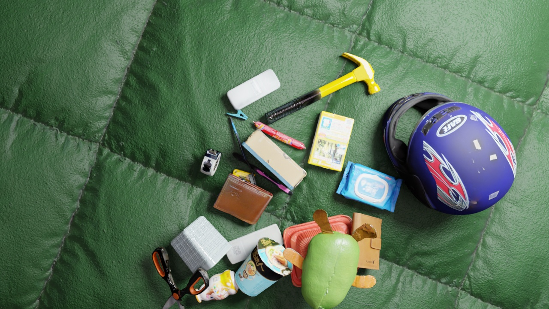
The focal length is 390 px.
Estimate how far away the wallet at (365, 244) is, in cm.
98.8
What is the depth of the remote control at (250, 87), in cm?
100.6
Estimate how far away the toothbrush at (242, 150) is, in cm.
100.3
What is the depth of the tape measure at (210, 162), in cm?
98.9
